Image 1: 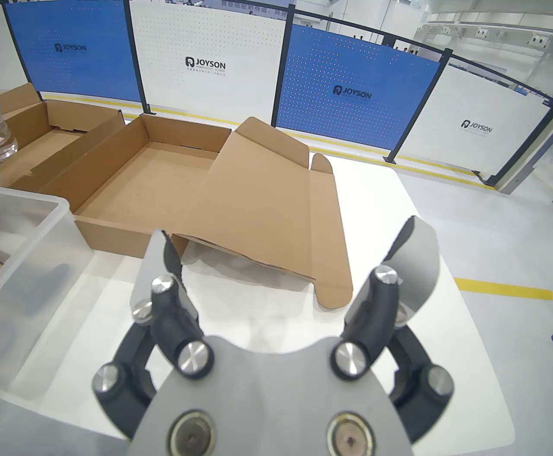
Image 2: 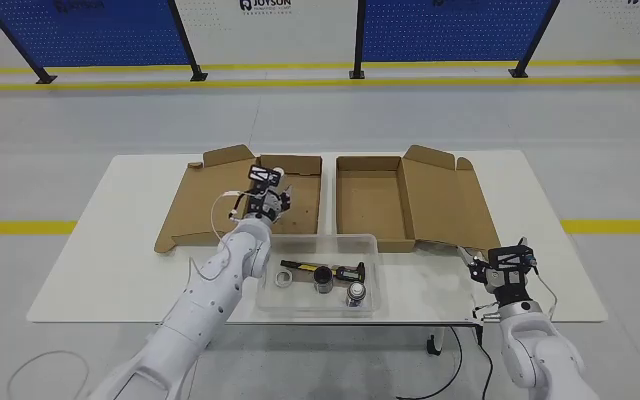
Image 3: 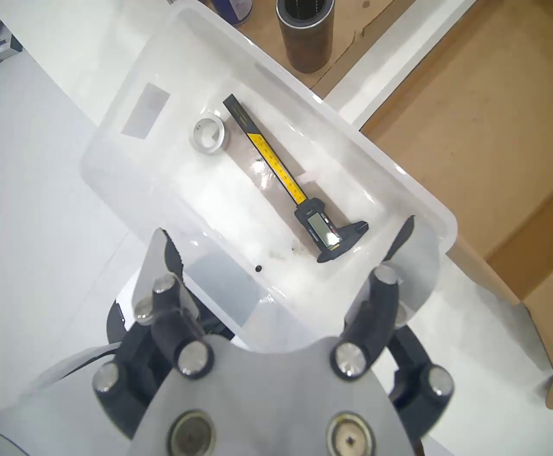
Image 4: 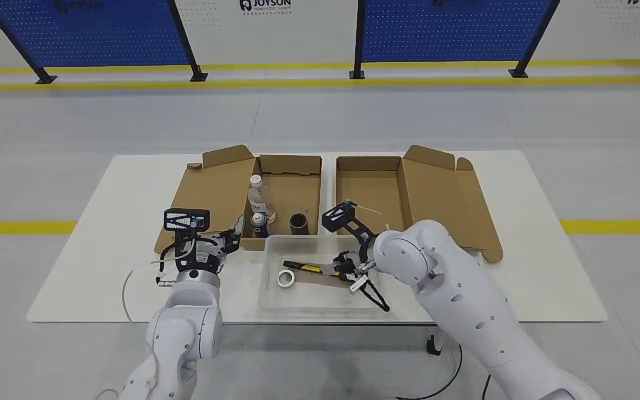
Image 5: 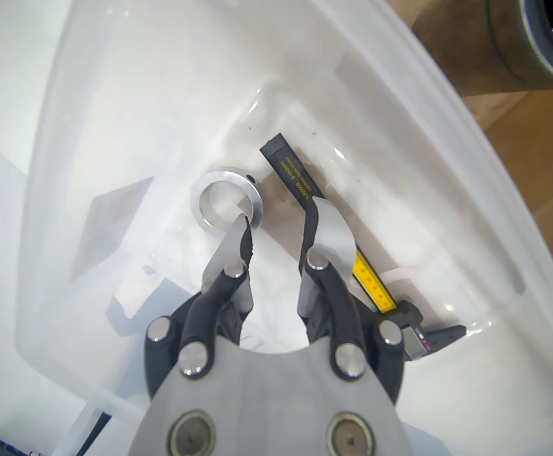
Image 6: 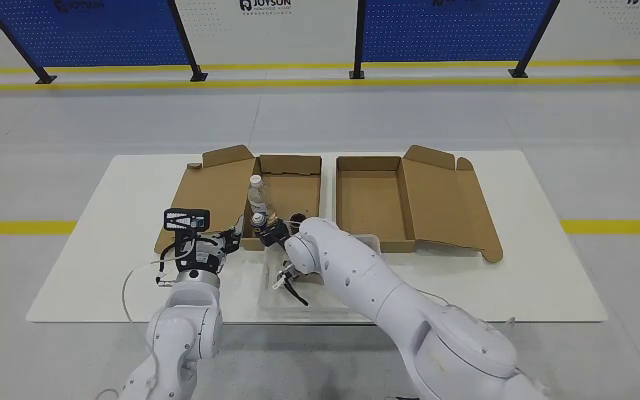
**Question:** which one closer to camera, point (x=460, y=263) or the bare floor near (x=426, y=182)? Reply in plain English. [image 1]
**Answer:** Point (x=460, y=263), by the look of it.

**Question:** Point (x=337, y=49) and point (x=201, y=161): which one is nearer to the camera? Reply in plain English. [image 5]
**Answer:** Point (x=337, y=49) is the nearer one.

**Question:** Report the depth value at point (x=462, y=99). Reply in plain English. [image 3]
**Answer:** Roughly 207 mm from the viewpoint.

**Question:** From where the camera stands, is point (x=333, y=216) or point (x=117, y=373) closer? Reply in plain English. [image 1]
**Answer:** Point (x=117, y=373) is nearer the lens.

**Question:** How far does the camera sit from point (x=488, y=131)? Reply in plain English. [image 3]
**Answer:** Somewhere near 206 mm.

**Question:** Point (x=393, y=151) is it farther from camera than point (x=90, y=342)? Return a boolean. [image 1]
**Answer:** True

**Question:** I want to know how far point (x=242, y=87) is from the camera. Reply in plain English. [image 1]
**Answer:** Roughly 2121 mm.

